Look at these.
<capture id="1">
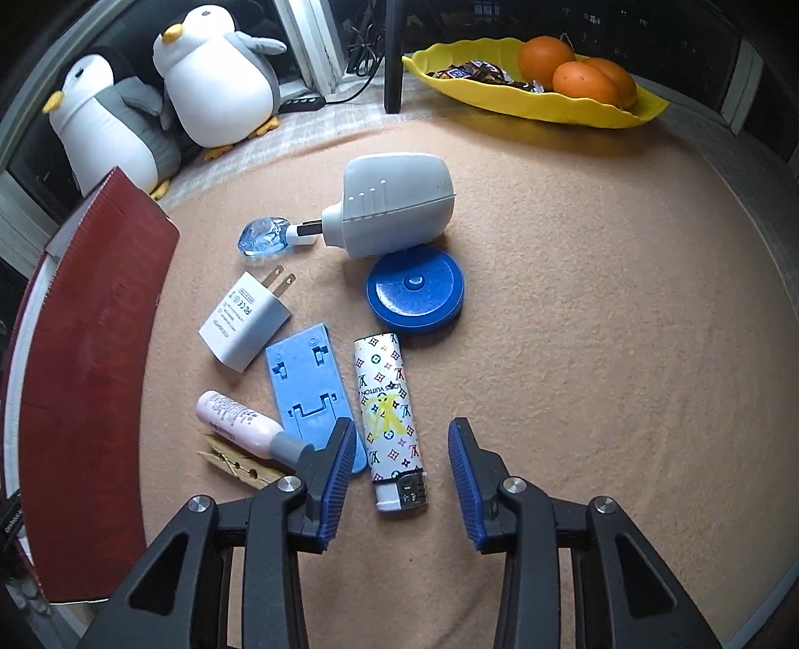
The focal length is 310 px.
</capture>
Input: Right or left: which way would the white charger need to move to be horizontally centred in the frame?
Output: right
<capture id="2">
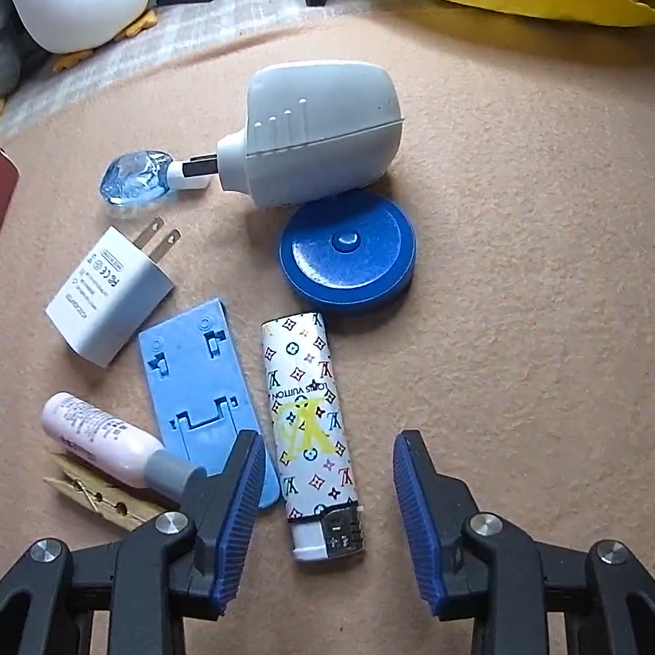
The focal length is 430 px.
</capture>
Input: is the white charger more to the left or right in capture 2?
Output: left
